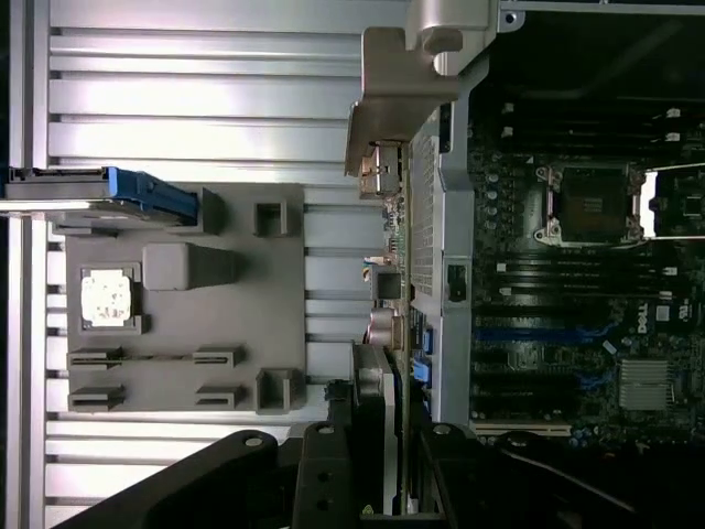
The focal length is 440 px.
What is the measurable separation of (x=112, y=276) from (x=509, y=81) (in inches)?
14.81

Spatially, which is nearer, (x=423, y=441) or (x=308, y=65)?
(x=423, y=441)

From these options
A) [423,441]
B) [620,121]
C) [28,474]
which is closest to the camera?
[423,441]

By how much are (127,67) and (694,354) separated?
58.0 cm

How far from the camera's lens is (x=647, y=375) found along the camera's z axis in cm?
38.1

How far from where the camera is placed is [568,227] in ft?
1.252

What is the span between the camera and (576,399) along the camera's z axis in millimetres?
385

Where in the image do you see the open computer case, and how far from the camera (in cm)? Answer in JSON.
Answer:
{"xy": [452, 220], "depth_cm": 23.3}

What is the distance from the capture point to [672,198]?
15.08 inches

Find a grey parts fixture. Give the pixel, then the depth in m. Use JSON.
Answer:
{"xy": [181, 331], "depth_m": 0.399}

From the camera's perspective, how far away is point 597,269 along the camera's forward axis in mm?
382

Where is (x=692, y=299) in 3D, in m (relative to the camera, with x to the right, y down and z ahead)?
(0.306, 0.026, 0.385)

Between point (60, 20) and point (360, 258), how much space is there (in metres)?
0.357

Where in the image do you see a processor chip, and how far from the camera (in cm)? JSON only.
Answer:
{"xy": [107, 301], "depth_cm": 38.1}

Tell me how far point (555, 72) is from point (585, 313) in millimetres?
204

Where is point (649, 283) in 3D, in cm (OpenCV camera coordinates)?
(26.5, 1.2, 38.2)

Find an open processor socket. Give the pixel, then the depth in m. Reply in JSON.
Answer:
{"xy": [595, 204], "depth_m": 0.381}

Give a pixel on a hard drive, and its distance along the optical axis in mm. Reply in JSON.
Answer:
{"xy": [105, 187], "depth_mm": 246}

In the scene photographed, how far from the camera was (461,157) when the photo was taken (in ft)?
0.814

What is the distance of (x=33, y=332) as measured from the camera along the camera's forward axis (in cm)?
40.2

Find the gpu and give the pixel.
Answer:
[401,259]

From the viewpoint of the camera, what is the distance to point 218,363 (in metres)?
0.377

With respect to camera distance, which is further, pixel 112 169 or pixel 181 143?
pixel 181 143
